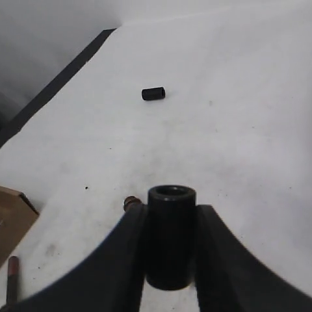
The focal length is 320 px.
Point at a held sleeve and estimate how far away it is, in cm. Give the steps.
Pixel: (170, 244)
Edge pixels: (168, 290), (173, 185)
Size in pixels = sqrt((173 - 168)**2 + (290 - 185)**2) = 105 px
Actual size ~ 3.6 cm
Depth = focal length * actual size / size in pixels = 320 * 3.6 / 105 = 11.0 cm
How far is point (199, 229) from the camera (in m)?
0.101
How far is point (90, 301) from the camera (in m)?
0.060
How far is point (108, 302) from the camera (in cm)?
6.0
